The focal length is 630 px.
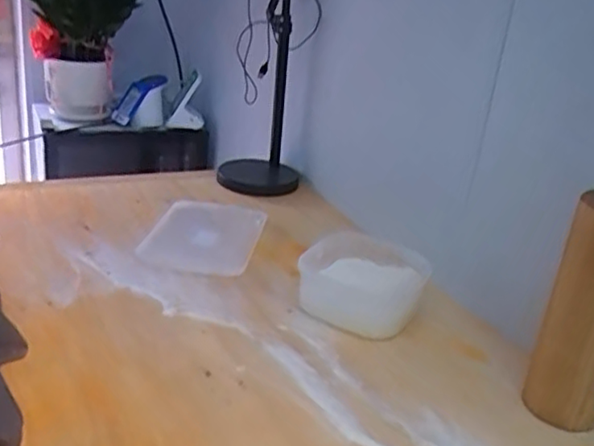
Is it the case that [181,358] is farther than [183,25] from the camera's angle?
No

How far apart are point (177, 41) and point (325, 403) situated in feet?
4.337

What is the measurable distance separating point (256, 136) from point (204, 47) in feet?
1.171

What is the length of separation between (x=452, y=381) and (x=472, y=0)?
498 mm

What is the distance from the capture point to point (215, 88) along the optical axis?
5.080ft

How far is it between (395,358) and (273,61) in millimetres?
678

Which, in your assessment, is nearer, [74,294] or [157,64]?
[74,294]

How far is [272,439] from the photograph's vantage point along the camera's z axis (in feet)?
2.006

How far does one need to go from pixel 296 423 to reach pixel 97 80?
4.002 feet

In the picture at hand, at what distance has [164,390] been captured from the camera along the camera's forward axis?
25.84 inches

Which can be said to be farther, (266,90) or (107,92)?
(107,92)

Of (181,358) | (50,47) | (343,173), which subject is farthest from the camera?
(50,47)

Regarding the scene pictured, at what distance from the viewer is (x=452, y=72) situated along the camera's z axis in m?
0.915

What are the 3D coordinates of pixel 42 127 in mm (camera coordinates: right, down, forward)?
(-609, -228, 1514)

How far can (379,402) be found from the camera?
26.93 inches

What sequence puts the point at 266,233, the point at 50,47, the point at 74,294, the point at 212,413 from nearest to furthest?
the point at 212,413 → the point at 74,294 → the point at 266,233 → the point at 50,47

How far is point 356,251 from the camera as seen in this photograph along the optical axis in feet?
3.098

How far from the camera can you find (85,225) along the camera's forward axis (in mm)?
997

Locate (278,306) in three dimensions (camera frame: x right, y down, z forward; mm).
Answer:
(-25, 110, 840)

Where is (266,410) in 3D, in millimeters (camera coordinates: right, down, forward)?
(-31, 193, 652)

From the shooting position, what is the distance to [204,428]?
615 mm

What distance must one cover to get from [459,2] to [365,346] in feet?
1.620

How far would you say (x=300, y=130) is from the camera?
4.165ft
